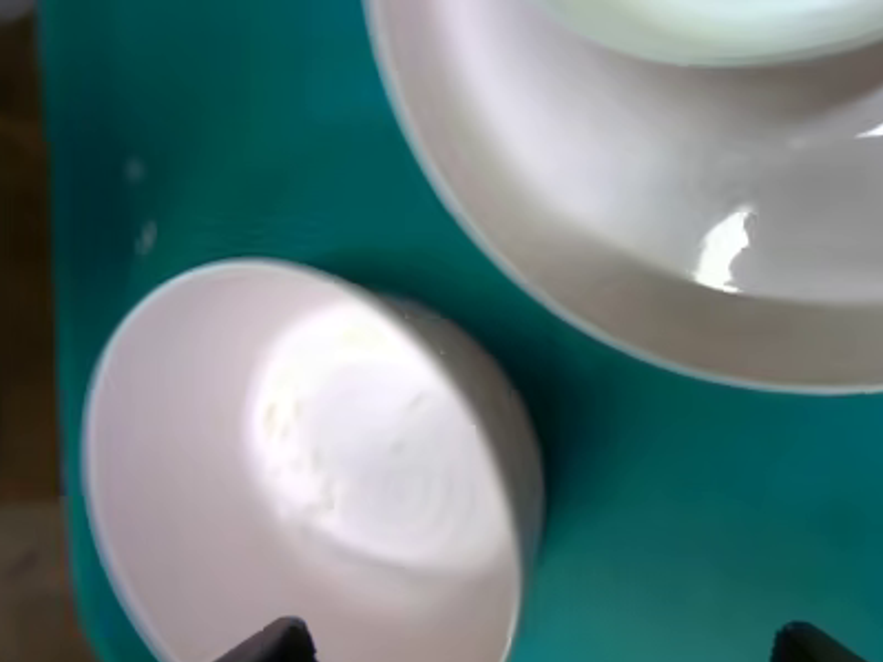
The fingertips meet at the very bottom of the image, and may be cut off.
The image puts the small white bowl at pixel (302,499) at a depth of 0.221 m.
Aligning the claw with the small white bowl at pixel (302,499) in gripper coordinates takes 0.074 m to the left and 0.050 m down.
